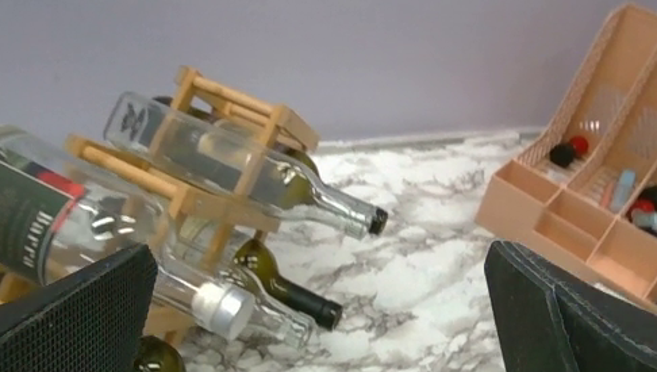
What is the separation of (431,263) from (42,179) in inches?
20.40

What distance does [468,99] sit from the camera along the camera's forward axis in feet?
3.31

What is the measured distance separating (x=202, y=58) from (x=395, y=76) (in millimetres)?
306

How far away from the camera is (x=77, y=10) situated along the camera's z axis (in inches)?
28.09

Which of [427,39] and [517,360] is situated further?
[427,39]

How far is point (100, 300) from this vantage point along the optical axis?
0.12 m

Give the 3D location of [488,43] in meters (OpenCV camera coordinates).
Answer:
(0.263, -0.232, 0.945)

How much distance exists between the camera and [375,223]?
1.924 feet

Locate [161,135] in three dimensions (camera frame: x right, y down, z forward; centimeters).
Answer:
(-15.3, -4.6, 54.4)

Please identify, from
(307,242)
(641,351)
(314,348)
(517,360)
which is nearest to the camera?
(641,351)

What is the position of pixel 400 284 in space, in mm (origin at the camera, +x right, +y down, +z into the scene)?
(92, 125, 742)

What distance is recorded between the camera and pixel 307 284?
0.72m

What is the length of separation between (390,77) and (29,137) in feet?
1.98

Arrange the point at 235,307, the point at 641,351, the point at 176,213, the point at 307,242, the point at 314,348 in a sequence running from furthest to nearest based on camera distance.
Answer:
1. the point at 307,242
2. the point at 314,348
3. the point at 176,213
4. the point at 235,307
5. the point at 641,351

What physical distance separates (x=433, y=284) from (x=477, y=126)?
1.356 feet

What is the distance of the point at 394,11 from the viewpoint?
0.85 metres

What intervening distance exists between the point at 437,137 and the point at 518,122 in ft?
0.60

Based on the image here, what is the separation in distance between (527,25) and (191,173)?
2.153 feet

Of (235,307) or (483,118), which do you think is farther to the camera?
(483,118)

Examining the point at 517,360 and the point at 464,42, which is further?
the point at 464,42

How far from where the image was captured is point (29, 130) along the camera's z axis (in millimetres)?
794

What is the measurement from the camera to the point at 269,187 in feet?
1.88

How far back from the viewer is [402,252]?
0.79m
